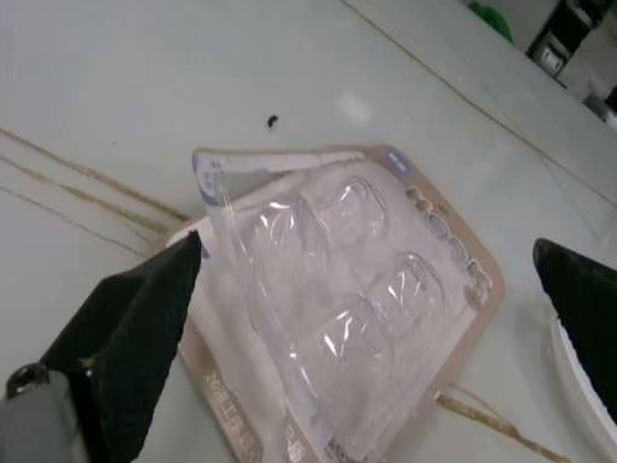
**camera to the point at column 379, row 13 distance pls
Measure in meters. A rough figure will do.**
Looks like 0.41 m.

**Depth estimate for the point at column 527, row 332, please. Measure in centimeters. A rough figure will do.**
It's roughly 21 cm from the lens.

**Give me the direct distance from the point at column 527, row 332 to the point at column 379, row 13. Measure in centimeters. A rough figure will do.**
I get 29 cm.

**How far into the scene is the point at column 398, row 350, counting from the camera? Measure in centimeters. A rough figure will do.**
Close to 17 cm.

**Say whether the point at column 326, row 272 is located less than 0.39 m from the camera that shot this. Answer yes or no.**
yes

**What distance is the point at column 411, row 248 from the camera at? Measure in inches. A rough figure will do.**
Maybe 8 in.

